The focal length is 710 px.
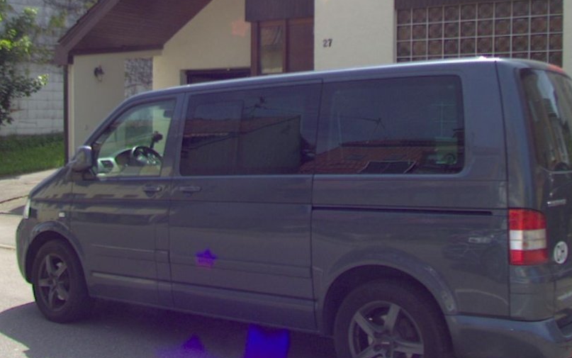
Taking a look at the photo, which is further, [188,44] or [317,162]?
[188,44]

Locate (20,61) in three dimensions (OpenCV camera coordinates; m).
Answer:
(-8.00, -3.43, 20.52)

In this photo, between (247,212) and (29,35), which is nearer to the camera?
(247,212)

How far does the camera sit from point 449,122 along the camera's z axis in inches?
152

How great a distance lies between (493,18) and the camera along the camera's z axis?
1070 cm

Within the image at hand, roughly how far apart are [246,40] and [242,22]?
16.5 inches

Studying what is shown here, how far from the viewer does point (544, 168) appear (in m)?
3.78

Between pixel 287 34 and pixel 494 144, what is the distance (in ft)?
32.2

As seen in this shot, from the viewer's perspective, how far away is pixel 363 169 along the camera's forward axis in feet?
13.7

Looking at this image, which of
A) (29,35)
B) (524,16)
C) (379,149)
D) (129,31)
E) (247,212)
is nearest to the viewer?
(379,149)

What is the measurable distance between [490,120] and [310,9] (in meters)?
9.45

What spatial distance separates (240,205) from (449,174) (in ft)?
4.55

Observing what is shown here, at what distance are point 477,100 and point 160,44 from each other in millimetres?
13301

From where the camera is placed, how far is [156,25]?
50.2 ft

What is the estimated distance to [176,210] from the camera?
16.3 ft

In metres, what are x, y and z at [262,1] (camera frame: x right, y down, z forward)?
(-0.45, -3.28, 13.31)

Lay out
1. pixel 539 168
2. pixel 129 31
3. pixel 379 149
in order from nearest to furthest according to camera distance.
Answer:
pixel 539 168
pixel 379 149
pixel 129 31

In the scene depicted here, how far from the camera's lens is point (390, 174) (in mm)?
4065

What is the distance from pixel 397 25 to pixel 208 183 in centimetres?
747

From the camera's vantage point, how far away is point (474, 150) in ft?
12.7

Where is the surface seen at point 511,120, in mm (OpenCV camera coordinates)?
(1163, -298, 3795)

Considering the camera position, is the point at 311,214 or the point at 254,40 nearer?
the point at 311,214

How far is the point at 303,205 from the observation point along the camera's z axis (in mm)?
4334
